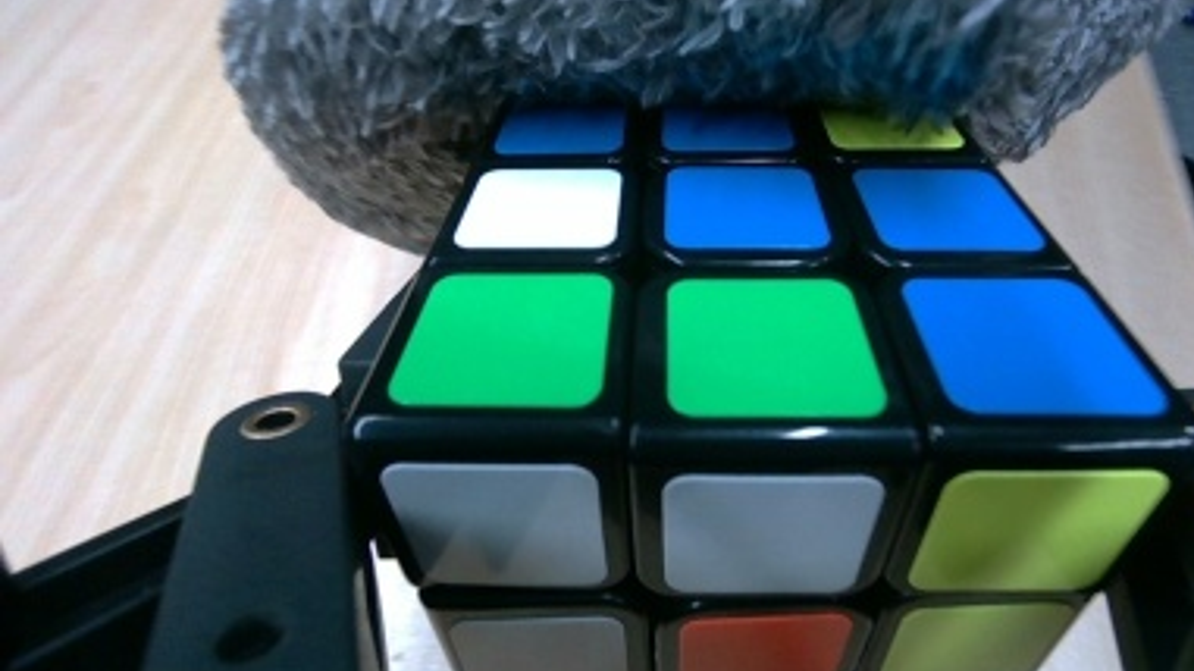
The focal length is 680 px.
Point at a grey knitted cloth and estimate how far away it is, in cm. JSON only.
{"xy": [393, 26], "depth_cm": 8.4}
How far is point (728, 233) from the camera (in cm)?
7.7
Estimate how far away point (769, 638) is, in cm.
7.5
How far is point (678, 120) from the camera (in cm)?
9.3
